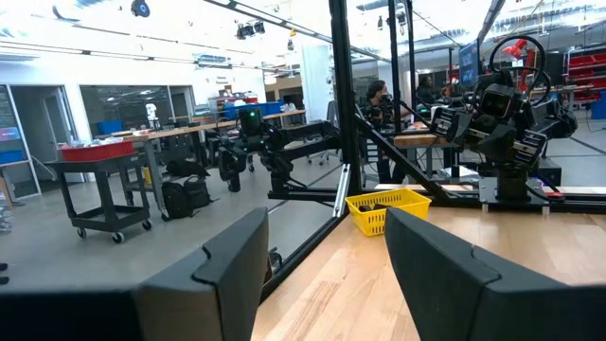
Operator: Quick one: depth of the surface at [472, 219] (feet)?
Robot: 2ft.
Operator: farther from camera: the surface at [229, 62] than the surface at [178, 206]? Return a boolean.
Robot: True
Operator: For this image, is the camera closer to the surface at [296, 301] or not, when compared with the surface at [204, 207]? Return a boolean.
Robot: True
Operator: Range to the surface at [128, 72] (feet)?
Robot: 17ft.
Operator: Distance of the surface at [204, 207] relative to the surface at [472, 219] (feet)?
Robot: 11ft.
